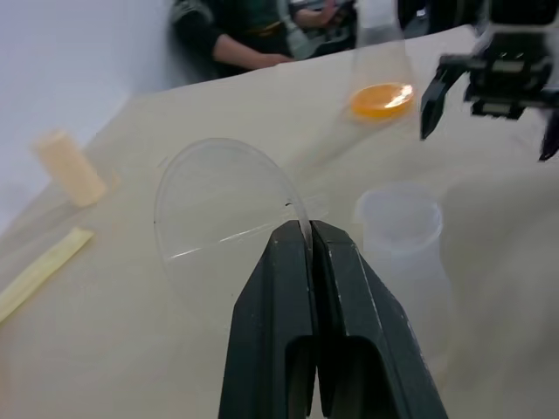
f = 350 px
1. In this image, which is closer: the spot at pixel (74, 203) or the spot at pixel (254, 287)?
The spot at pixel (254, 287).
2. What's the depth of the spot at pixel (356, 133) in this frame?
~49.0 cm.
3. Depth-wise, the spot at pixel (147, 93) or the spot at pixel (388, 92): which comes first?
The spot at pixel (388, 92).
4. How much depth separates the spot at pixel (551, 60) from the spot at pixel (65, 250)?
~20.3 cm.
